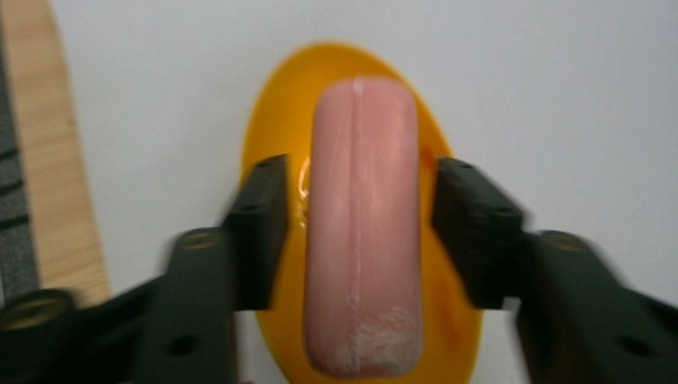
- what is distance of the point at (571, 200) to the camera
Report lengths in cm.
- Close to 16.6 centimeters.
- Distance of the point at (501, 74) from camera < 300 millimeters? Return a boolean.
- true
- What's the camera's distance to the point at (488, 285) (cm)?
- It's 7.8 centimeters away.
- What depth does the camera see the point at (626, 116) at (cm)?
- I'd estimate 17.8 centimeters.
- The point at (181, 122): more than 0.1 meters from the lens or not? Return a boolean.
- true
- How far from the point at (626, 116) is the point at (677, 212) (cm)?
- Somewhere around 5.3 centimeters.
